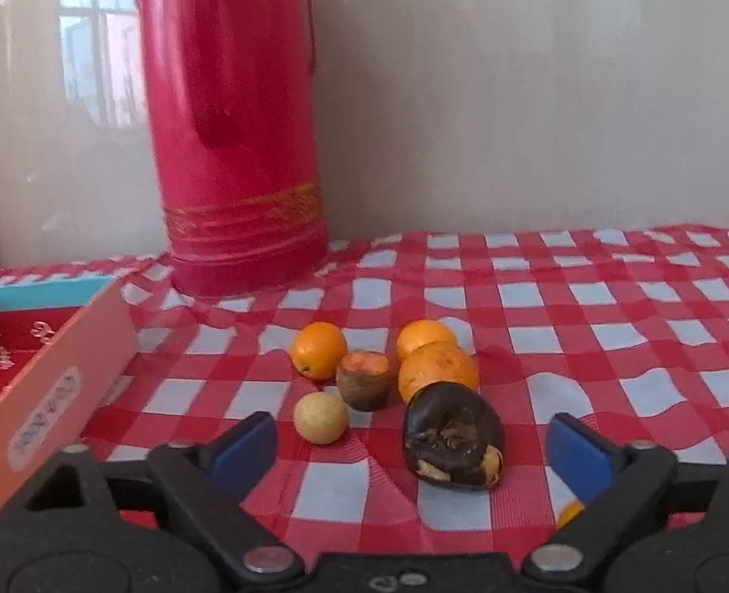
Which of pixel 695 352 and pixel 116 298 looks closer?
pixel 695 352

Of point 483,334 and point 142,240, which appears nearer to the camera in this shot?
point 483,334

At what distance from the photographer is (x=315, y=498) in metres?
0.194

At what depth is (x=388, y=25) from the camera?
0.418 metres

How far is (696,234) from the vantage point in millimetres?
418

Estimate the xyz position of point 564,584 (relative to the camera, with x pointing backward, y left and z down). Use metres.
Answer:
(-0.049, -0.024, 0.036)

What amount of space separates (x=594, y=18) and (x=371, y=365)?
40.3 centimetres

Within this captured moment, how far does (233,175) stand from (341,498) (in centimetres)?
25.1

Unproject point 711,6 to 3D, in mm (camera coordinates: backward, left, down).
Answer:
(-347, -353, -312)

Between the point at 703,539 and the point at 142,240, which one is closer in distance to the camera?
the point at 703,539

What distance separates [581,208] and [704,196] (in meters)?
0.152

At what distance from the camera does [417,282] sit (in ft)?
1.212

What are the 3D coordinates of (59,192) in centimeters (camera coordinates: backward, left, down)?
(-53.2, 39.7, -13.3)

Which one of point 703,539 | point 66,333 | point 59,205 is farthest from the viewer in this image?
point 59,205

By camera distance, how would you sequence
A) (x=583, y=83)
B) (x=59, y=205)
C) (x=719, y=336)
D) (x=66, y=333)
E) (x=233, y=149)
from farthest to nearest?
1. (x=59, y=205)
2. (x=583, y=83)
3. (x=233, y=149)
4. (x=719, y=336)
5. (x=66, y=333)

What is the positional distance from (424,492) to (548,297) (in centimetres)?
19.7

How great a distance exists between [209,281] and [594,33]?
1.388 ft

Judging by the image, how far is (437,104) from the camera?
0.444 m

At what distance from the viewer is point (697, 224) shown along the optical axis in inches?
17.63

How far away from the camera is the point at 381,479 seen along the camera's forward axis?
19.9 cm

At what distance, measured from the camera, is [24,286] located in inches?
12.13

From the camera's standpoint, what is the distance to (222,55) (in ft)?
0.999

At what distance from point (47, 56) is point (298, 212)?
1.397 feet
